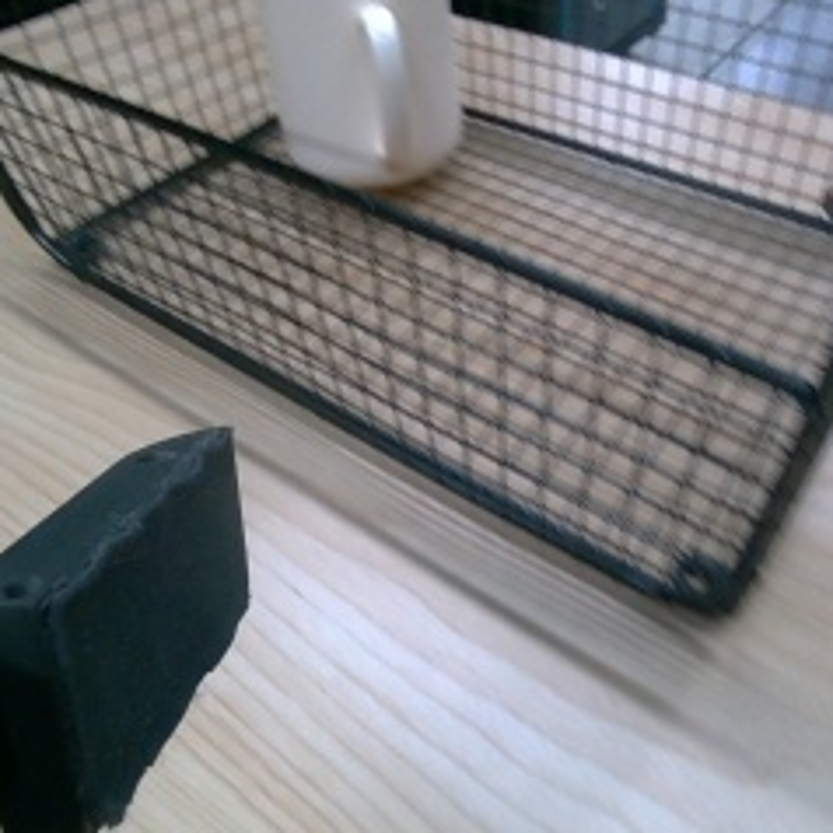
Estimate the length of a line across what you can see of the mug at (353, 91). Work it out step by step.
Real size ≈ 7.9 cm
Endpoints: (274, 91), (460, 91)
Size in pixels = 460 - 274 = 186 px
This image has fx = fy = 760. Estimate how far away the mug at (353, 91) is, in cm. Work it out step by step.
Distance from the camera = focal length · real size / size in pixels = 760 · 7.9 / 186 = 32.3 cm
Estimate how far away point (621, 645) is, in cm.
21.4
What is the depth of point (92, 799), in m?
0.061
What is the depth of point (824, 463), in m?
0.255
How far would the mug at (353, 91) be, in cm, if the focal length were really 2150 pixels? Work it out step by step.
Distance from the camera = focal length · real size / size in pixels = 2150 · 7.9 / 186 = 91.3 cm
